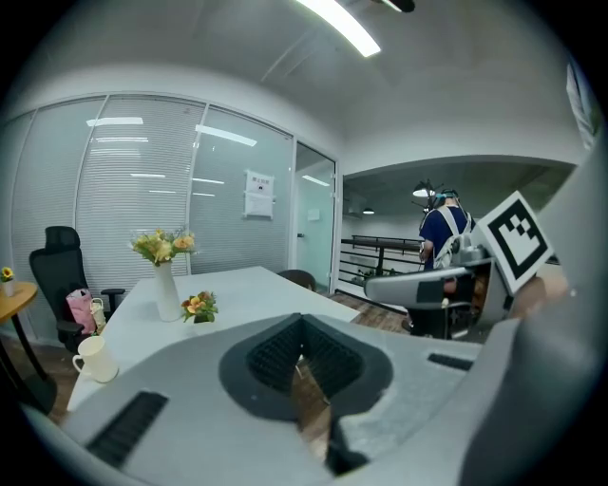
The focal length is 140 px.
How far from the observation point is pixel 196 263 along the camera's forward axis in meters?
1.095

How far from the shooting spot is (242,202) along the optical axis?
4.379ft

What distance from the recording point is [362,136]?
6.759 feet

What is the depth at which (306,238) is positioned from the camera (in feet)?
9.067

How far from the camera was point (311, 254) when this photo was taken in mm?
2695

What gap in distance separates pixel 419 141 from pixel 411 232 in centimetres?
323.5

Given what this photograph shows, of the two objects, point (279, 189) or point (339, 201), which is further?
point (339, 201)

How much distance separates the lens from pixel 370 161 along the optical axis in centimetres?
199.9

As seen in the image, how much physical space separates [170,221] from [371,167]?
8.619 feet

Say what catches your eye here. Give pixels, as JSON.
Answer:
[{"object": "person", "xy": [443, 228]}]

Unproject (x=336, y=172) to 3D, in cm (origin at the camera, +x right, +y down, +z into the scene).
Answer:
(57.2, -119.8, 224.7)

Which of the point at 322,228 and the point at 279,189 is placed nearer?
the point at 279,189

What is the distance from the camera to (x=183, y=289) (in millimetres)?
671

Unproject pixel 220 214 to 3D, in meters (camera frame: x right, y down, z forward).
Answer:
(-0.761, -0.268, 1.210)

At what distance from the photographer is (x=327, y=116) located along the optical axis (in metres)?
2.013

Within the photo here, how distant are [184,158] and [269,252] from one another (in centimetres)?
125.4

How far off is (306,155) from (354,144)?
3.258ft

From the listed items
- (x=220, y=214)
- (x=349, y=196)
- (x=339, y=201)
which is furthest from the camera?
(x=349, y=196)
